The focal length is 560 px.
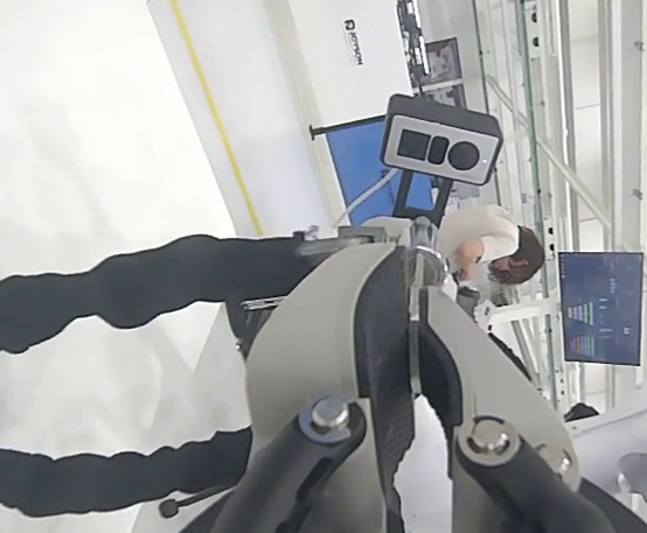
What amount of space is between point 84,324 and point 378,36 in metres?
4.13

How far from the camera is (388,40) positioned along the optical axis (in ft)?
13.51

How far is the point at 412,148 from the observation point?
1.052 feet

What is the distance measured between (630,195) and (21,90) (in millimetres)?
5243

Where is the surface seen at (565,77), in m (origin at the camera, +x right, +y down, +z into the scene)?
(2.189, -1.728, 4.835)

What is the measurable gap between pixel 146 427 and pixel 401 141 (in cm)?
30.6

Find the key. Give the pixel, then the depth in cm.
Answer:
(414, 328), 11.9 cm

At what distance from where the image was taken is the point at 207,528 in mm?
85

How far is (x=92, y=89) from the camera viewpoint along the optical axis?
494 mm

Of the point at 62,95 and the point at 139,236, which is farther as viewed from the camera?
the point at 139,236

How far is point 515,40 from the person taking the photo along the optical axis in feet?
15.84

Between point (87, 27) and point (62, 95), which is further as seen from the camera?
point (87, 27)

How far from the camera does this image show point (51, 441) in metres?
0.36

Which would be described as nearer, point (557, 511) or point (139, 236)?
point (557, 511)

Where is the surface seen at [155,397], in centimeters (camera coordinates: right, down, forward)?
(-13.8, 10.9, 48.2)

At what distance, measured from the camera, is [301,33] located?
4200 millimetres

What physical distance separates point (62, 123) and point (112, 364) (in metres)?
0.18

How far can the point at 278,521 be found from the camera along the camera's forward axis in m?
0.08
